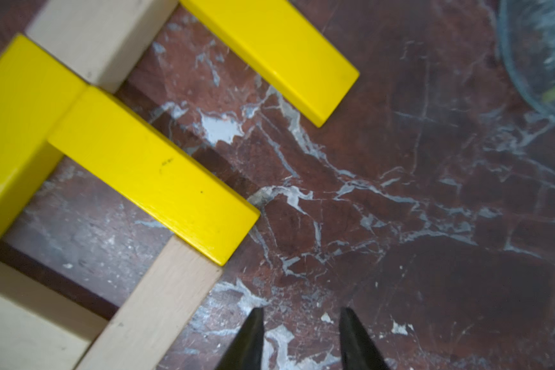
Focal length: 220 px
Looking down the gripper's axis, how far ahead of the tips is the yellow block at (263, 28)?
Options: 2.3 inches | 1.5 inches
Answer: 2.3 inches
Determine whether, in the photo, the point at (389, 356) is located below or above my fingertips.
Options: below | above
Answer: below
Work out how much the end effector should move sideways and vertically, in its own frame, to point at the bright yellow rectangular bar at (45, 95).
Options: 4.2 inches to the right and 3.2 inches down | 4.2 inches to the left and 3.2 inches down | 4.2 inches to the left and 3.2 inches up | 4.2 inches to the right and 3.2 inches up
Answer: 4.2 inches to the left and 3.2 inches up
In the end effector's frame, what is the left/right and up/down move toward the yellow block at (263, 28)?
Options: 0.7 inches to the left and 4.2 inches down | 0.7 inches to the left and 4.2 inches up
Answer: 0.7 inches to the left and 4.2 inches up
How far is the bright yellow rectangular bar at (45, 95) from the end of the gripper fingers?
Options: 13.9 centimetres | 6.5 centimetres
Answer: 13.9 centimetres
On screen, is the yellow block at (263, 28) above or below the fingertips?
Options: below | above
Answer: above
